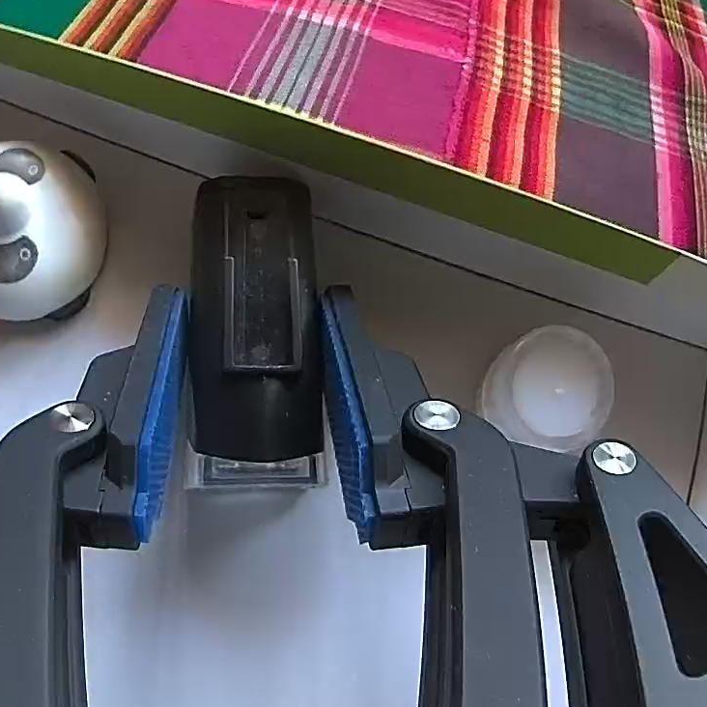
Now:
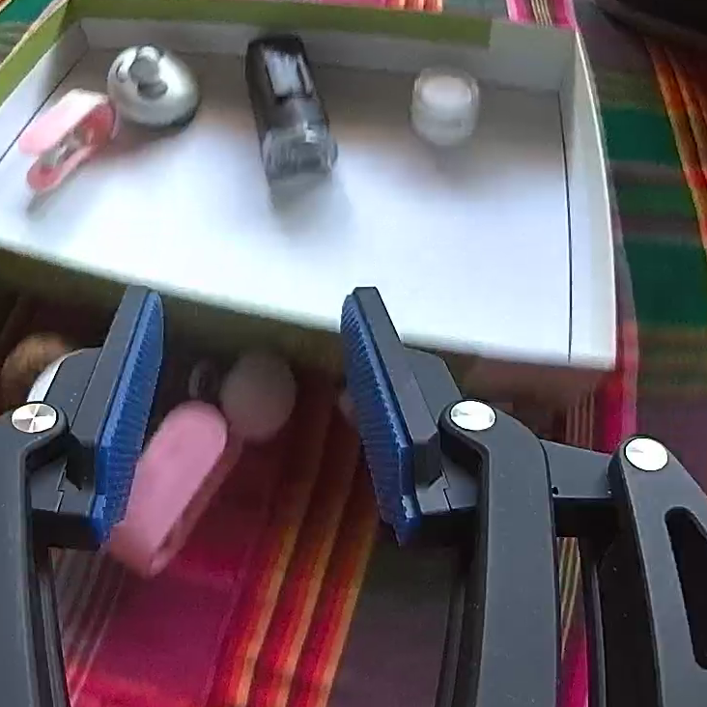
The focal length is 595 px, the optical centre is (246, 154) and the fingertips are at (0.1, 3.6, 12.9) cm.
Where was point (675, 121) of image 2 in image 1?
out of view
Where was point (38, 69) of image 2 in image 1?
out of view
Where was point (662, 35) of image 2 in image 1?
out of view
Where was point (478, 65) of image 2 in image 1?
[613, 301]
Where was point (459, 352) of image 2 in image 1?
out of view
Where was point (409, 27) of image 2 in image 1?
[505, 216]
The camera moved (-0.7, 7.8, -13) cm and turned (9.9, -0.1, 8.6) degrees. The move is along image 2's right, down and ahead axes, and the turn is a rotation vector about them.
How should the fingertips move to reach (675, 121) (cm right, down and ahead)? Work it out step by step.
Match in image 1: out of view, so can't triangulate
Estimated depth ≈ 22.0 cm
Right of the camera ≈ 19.6 cm
Down from the camera ≈ -1.5 cm
From the fingertips = (right, down, depth) − fingertips = (19.6, -1.5, 22.0) − (0.1, 3.6, 12.9) = (19.5, -5.1, 9.1) cm
Between the fingers? no
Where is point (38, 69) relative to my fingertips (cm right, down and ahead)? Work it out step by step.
Match in image 1: out of view, so can't triangulate
Estimated depth ≈ 27.2 cm
Right of the camera ≈ -10.0 cm
Down from the camera ≈ -4.1 cm
From the fingertips = (right, down, depth) − fingertips = (-10.0, -4.1, 27.2) − (0.1, 3.6, 12.9) = (-10.1, -7.7, 14.3) cm
Between the fingers? no
